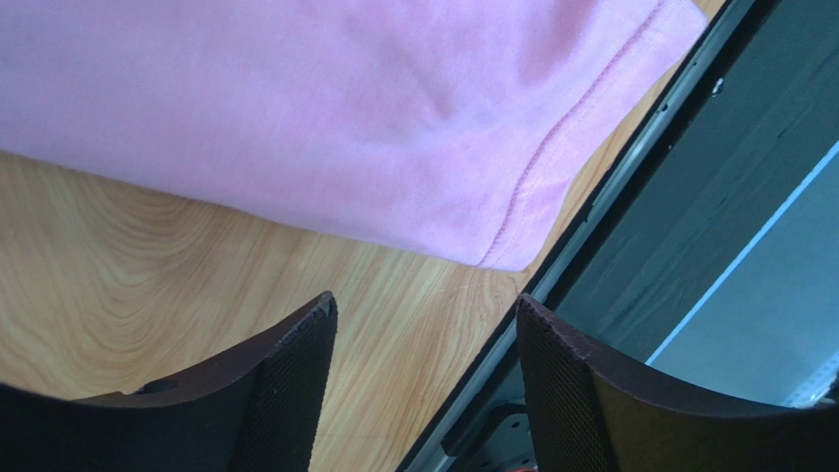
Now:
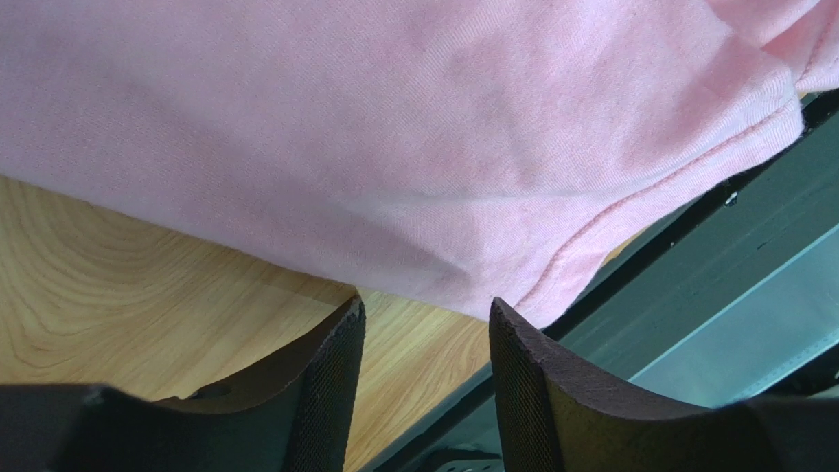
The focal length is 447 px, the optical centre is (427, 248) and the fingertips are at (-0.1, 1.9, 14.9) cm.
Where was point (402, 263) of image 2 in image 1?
[370, 212]
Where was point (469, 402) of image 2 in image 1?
[512, 355]
